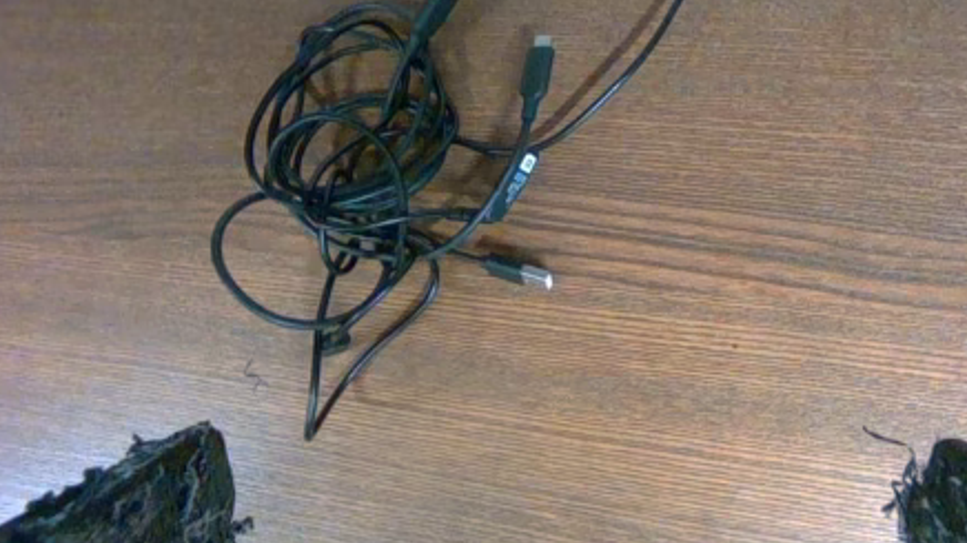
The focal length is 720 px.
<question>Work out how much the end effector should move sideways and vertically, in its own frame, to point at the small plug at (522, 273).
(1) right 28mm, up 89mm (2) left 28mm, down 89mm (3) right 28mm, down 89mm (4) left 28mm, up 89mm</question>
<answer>2</answer>
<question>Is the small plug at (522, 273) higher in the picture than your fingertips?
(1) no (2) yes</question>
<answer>2</answer>
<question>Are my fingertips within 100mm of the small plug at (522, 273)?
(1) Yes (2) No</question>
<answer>2</answer>
